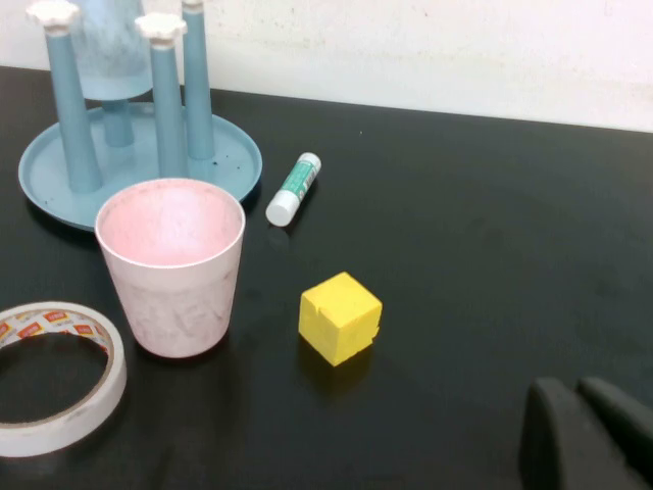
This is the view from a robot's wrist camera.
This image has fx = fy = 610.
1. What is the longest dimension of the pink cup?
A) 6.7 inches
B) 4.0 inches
B
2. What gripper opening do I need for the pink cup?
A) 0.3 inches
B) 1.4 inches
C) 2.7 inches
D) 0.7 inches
C
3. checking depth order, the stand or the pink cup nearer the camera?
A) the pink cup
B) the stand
A
